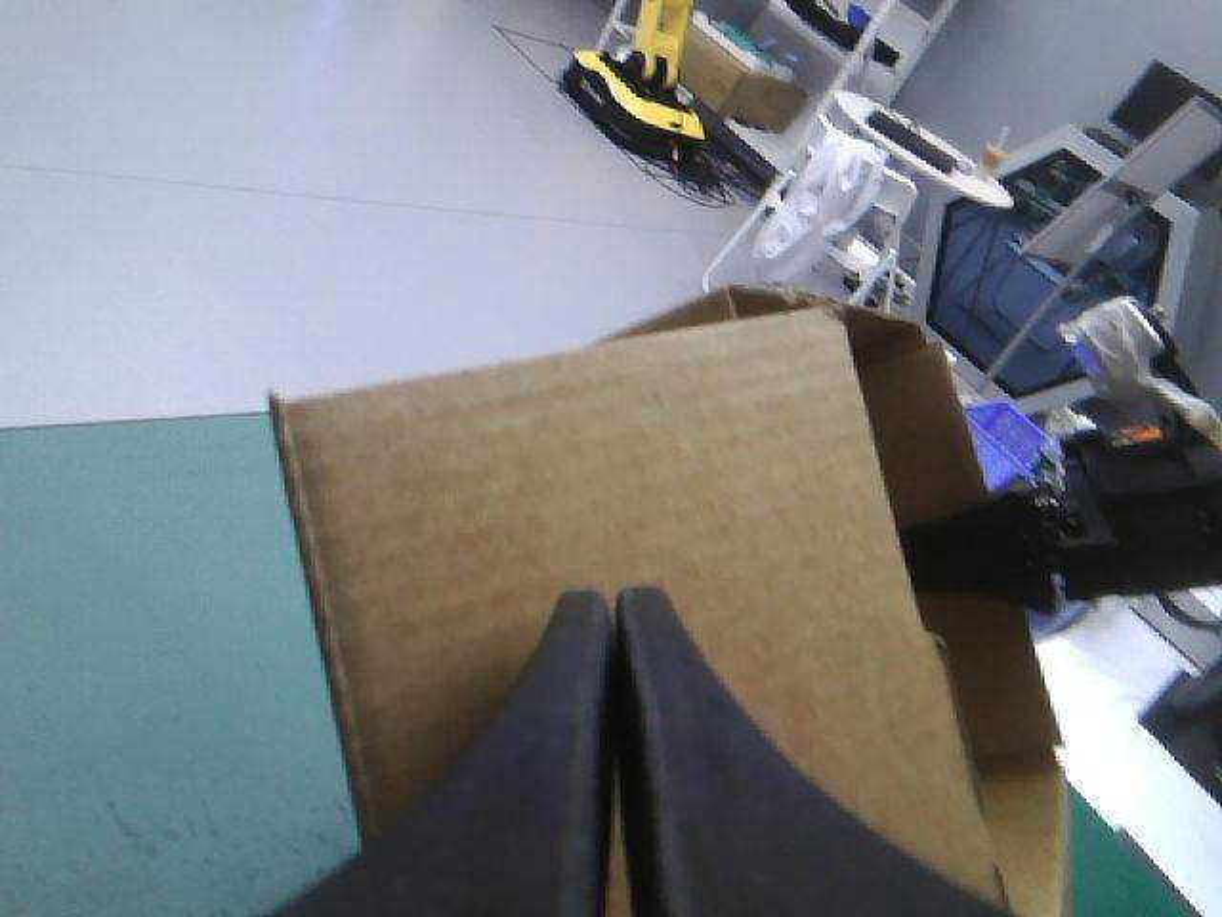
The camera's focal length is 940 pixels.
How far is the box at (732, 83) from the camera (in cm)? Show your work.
Actual size ≈ 19.1 cm
Endpoints: (715, 108), (748, 62)
Size in the image = sqrt((748 - 715)^2 + (108 - 62)^2) = 57 px
Distance from the camera = focal length * actual size / size in the image = 940 * 19.1 / 57 = 315.0 cm
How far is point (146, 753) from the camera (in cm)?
48.0
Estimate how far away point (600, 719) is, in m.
0.090
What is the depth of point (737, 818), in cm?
7.0
